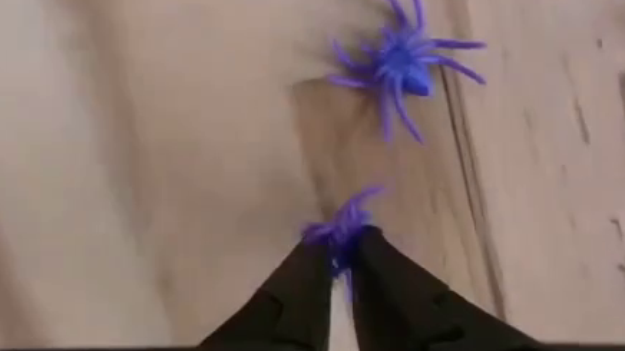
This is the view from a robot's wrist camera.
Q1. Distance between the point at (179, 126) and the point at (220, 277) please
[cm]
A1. 4.2 cm

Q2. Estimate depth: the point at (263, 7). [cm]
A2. 10.4 cm

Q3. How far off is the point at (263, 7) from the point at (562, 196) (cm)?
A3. 8.6 cm

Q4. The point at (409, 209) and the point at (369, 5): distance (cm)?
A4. 5.0 cm

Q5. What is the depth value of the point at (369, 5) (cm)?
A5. 10.3 cm

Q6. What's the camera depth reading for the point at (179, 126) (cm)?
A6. 11.3 cm

